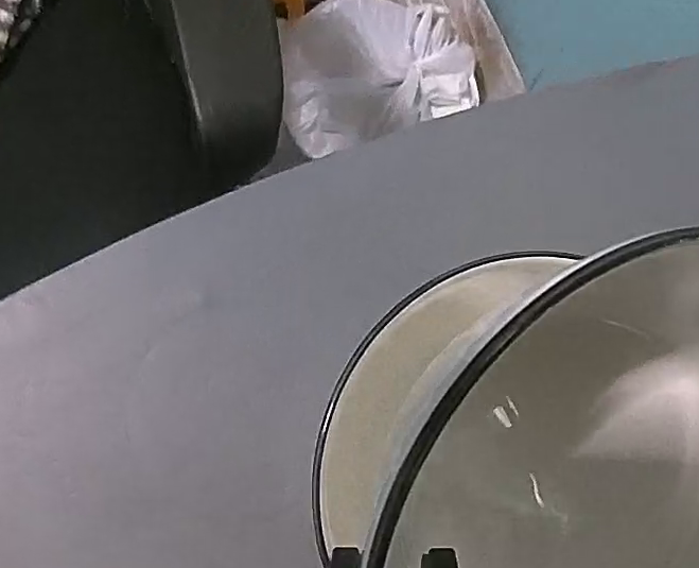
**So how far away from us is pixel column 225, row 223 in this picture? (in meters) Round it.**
0.23

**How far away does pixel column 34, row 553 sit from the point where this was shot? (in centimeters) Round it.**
20

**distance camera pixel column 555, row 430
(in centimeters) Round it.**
14

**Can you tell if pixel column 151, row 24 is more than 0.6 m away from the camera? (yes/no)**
No

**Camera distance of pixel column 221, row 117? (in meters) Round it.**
0.31

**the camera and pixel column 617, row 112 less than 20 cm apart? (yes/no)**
No

